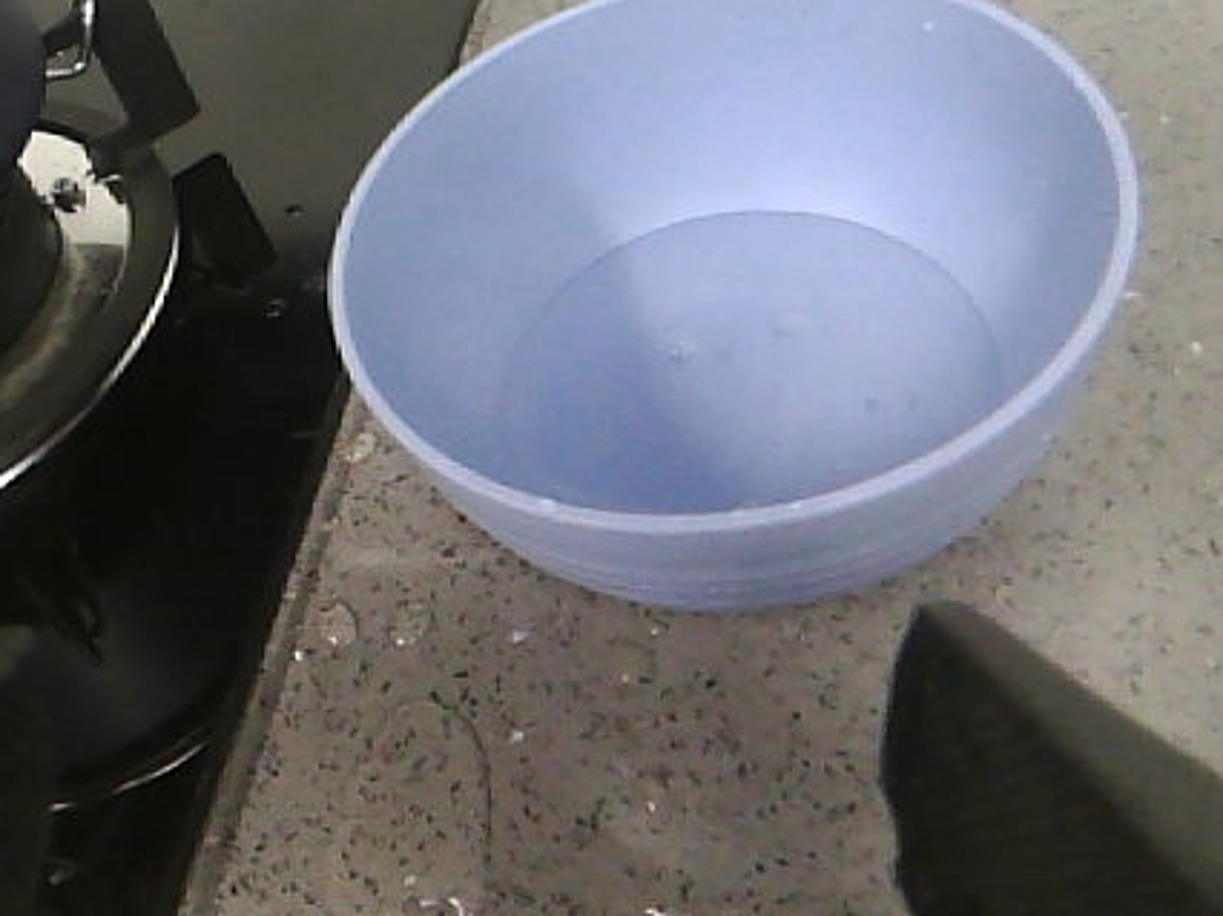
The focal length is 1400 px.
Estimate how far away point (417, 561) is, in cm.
31.6
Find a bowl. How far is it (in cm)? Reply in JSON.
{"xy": [742, 291], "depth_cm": 32.5}
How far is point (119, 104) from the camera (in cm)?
43.9
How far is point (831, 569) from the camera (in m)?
0.23
